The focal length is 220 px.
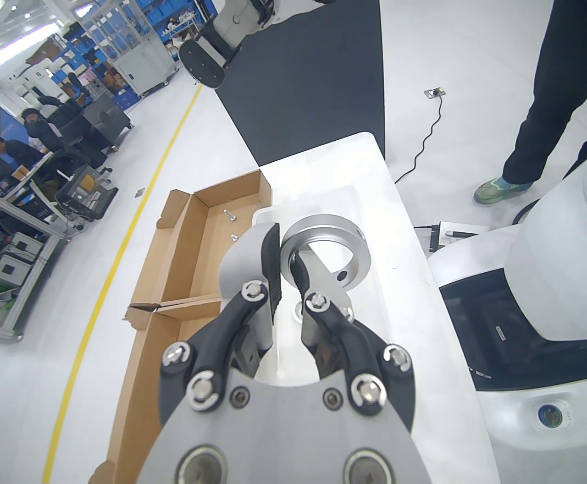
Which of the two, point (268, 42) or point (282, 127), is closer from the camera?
point (268, 42)

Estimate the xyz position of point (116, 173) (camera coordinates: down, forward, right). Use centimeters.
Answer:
(-103.4, 305.3, -244.9)

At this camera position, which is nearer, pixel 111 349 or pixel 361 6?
pixel 361 6

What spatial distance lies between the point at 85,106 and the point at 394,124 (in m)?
4.893

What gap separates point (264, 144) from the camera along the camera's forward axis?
4.009ft

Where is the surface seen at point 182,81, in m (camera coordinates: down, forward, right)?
(-3.496, 4.495, -2.216)

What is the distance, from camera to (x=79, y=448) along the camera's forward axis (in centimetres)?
114.2

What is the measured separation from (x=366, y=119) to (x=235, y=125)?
669mm

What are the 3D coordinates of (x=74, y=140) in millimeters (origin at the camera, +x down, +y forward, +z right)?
(-1731, 3360, -3483)

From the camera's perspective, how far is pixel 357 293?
37.6 centimetres

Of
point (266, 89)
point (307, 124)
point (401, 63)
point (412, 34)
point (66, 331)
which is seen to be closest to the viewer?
point (266, 89)

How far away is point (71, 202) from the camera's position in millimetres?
2277

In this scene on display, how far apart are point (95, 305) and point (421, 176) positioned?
2575 mm

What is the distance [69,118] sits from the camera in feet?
10.657

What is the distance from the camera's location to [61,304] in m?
1.905

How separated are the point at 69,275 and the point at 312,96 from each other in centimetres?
275.8

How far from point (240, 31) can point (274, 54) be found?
0.775 meters

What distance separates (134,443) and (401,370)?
19.32 inches

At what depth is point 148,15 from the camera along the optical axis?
416.6 centimetres

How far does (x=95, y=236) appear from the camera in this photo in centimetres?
231.0

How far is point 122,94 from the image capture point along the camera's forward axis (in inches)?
193.30

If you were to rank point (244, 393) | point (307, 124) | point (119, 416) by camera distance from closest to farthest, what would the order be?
point (244, 393), point (119, 416), point (307, 124)

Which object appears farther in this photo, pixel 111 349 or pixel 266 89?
pixel 111 349
